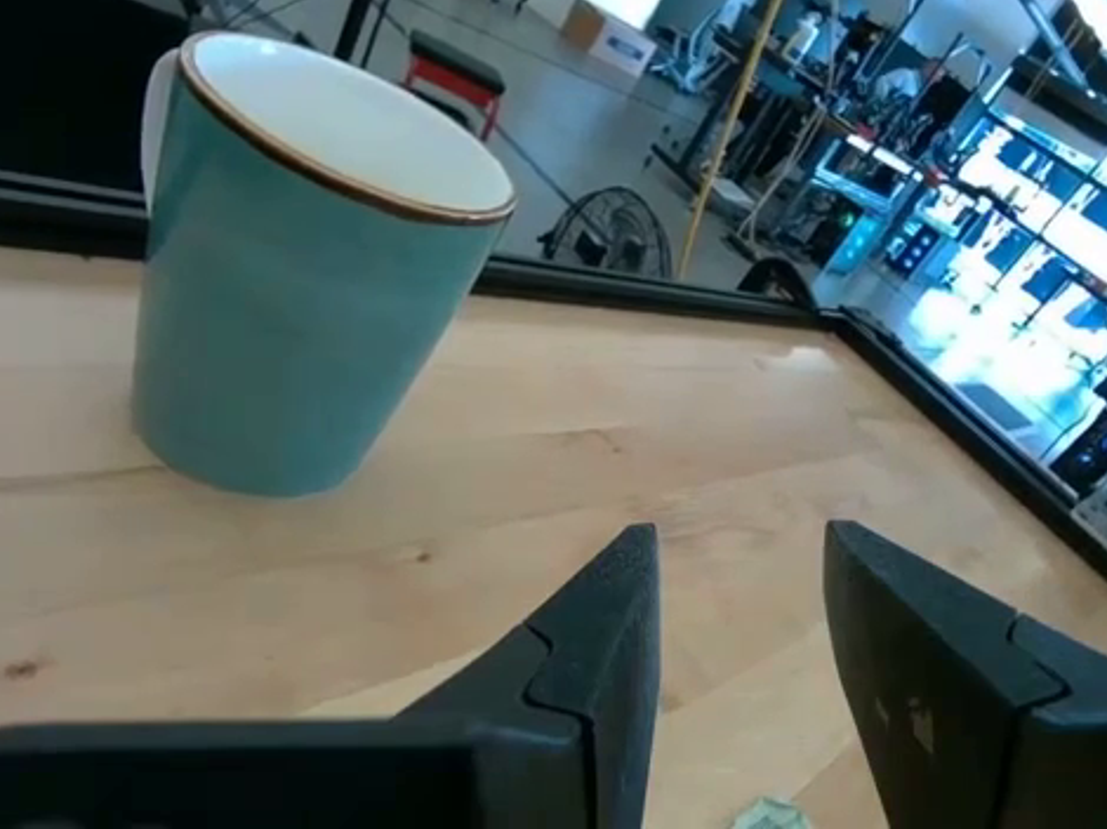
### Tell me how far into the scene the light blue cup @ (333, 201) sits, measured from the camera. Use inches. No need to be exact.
8

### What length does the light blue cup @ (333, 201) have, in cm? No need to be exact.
14

